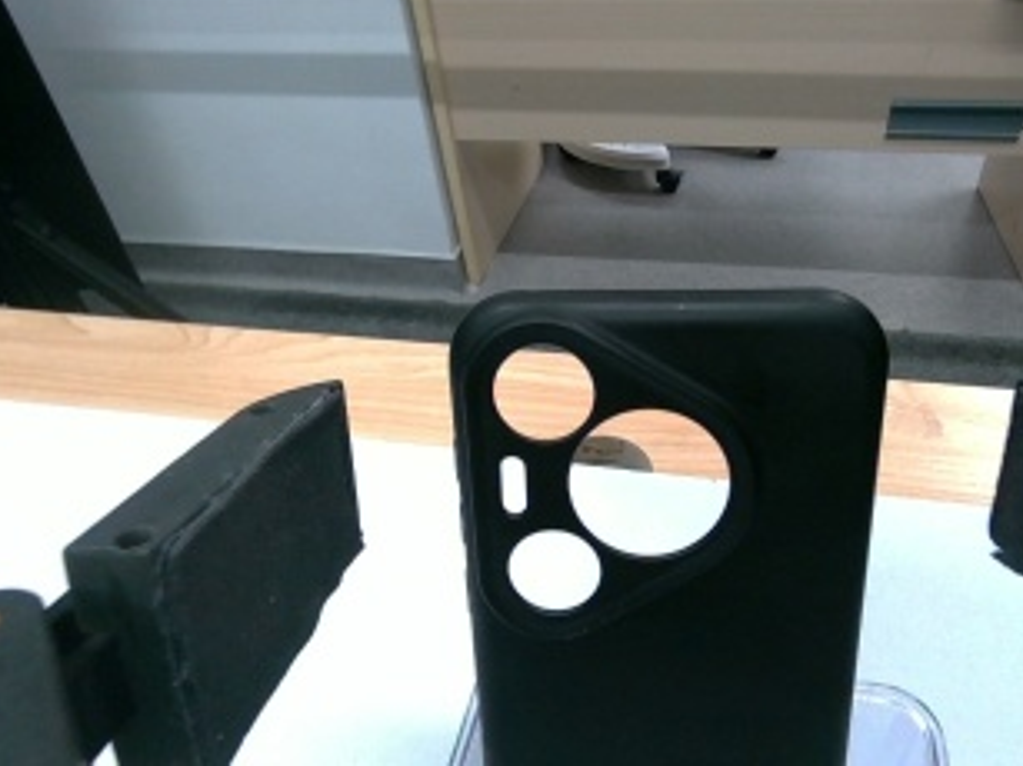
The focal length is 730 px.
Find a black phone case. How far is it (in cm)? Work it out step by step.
Location: (688, 674)
Edge pixels: (464, 527), (868, 527)
Size in the image = 868 - 464 = 404 px
Actual size: about 7.4 cm
Distance = focal length * actual size / size in the image = 730 * 7.4 / 404 = 13.4 cm
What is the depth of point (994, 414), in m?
0.347
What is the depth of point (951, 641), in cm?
24.0
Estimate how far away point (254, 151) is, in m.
1.420
